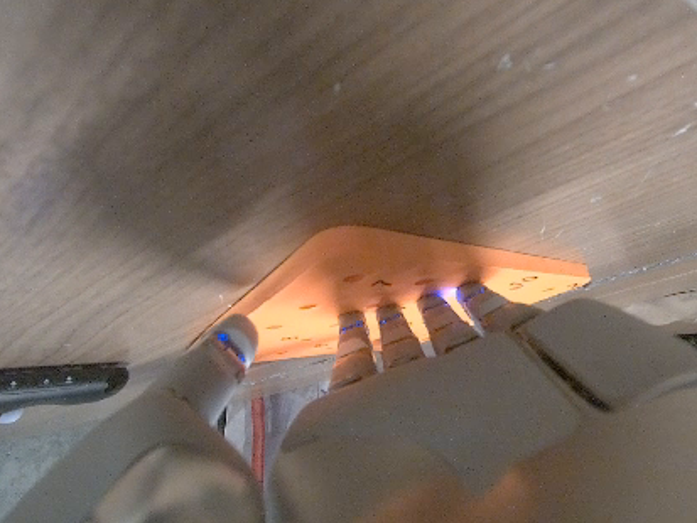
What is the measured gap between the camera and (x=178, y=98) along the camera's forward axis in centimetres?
9.3

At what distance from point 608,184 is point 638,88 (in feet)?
0.212

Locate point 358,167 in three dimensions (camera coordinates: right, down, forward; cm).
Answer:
(0.4, -2.8, 12.5)

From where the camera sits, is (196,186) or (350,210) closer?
(196,186)

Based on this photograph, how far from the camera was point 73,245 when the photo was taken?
0.489ft

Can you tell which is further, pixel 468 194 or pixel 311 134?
pixel 468 194

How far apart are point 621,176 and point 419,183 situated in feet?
0.317

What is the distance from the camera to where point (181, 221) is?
0.468ft

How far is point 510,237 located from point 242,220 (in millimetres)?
129

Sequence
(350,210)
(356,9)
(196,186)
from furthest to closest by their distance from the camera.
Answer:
1. (350,210)
2. (196,186)
3. (356,9)

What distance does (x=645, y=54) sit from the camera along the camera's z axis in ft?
0.307

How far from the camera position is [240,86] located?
9.2 cm

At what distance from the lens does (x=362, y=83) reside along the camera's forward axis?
0.308 ft

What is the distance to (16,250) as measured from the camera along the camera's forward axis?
0.148 m

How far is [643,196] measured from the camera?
176 millimetres

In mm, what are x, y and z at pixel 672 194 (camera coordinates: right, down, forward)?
(172, -33, 180)

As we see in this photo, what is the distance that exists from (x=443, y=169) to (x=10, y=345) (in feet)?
0.875

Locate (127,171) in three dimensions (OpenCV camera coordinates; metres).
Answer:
(-0.061, -0.023, 0.115)

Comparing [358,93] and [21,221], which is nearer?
[358,93]

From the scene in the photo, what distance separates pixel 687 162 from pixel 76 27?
0.215 metres

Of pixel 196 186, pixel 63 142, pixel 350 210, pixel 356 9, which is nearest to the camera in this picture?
pixel 356 9

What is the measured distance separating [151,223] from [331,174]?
0.066 meters

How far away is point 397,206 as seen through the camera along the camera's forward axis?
150 mm
